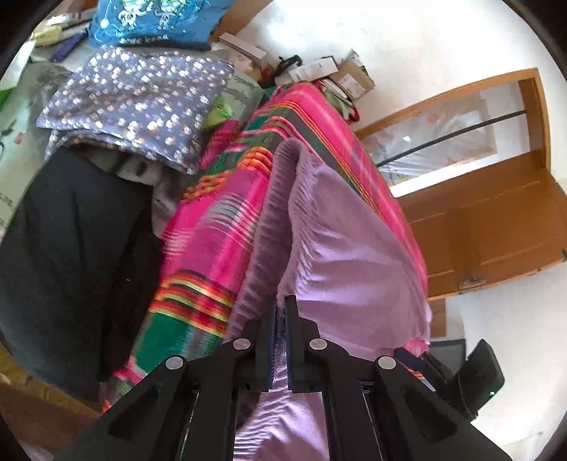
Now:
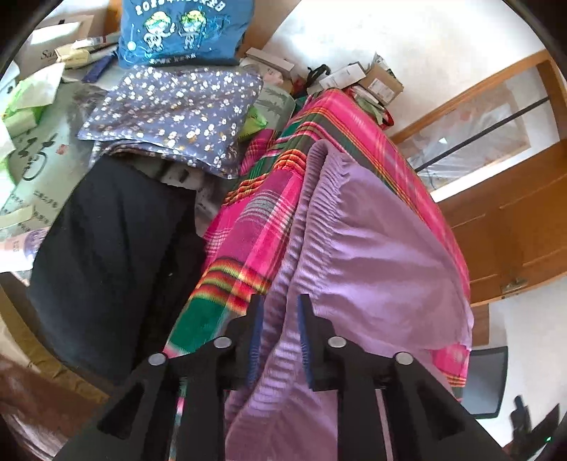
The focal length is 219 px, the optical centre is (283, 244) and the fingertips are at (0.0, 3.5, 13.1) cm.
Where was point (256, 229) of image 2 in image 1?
[219, 238]
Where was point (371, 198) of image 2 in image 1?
[338, 201]
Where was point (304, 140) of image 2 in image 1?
[271, 136]
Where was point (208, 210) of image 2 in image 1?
[166, 206]
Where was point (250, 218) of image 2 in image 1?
[212, 226]
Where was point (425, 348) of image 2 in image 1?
[387, 347]
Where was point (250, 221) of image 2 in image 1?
[212, 228]
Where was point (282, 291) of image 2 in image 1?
[249, 304]
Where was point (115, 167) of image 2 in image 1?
[71, 160]
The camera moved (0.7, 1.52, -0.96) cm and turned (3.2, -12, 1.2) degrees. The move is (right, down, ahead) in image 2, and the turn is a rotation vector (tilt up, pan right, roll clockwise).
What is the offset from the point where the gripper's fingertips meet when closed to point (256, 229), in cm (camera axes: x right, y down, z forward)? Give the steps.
In image 1: (219, 238)
Lens distortion: small
Without the rotation = (219, 238) rotated by (-3.2, 12, -1.2) degrees = (267, 251)
Disparity in y = 251 - 229 = 22 px
Pixels from centre = 251 - 244 = 7 px
Depth = (focal length × move down - pixels from centre × move ahead) / disparity = (219 × 1.52 - 7 × (-0.96)) / 22 = (332.88 - (-6.72)) / 22 = 339.6 / 22 = 15.4 cm
Right of the camera = (x - centre x) × depth / focal length = (256 - 283) × 15.4 / 219 = -1.9 cm
Down from the camera = (y - centre y) × depth / focal length = (229 - 244) × 15.4 / 219 = -1.1 cm
From the fingertips = (right, down, depth) - fingertips = (-1.9, -1.1, 15.4) - (0.0, 3.5, 13.1) = (-1.9, -4.6, 2.3) cm
Between the fingers? no
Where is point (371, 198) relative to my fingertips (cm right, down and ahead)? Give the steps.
In image 1: (338, 201)
Lens distortion: too large to triangulate
Estimated depth ≈ 23.5 cm
Right of the camera ≈ 10.2 cm
Down from the camera ≈ -5.3 cm
From the fingertips = (right, down, depth) - fingertips = (10.2, -5.3, 23.5) - (0.0, 3.5, 13.1) = (10.2, -8.8, 10.4) cm
Between the fingers? no
